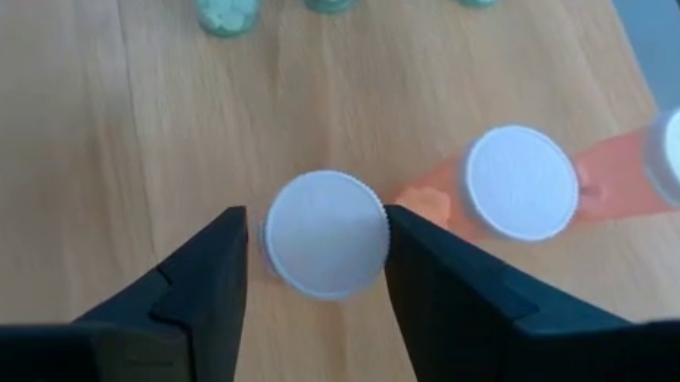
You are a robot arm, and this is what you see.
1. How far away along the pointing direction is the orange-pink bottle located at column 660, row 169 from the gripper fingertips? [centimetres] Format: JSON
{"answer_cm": 0.8}
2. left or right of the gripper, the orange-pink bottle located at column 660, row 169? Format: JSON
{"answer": "right"}
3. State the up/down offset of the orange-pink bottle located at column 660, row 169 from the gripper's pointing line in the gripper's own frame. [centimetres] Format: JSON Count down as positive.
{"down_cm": -1.0}
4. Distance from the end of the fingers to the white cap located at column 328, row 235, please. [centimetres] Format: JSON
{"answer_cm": 1.0}
